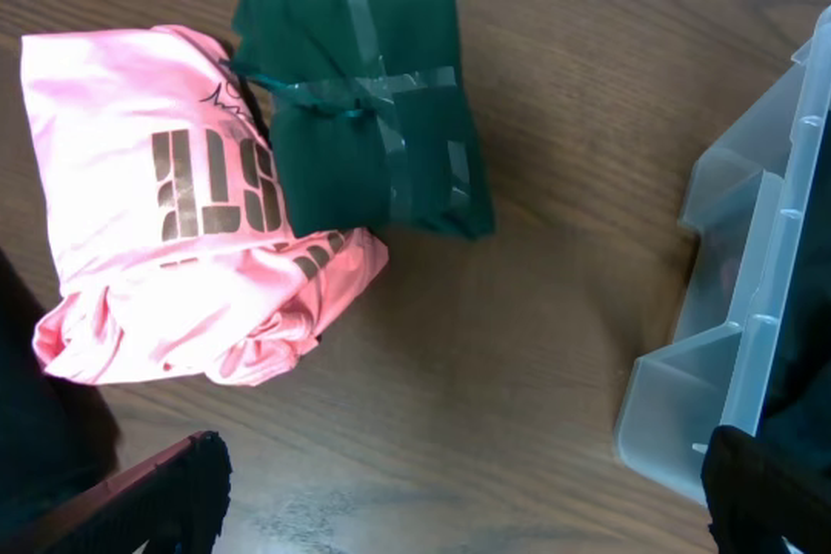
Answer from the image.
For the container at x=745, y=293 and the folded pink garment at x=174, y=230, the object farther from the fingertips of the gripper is the folded pink garment.
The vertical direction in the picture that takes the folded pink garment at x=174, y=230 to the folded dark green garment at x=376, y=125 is up.
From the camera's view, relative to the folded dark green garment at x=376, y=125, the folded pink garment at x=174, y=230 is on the left.
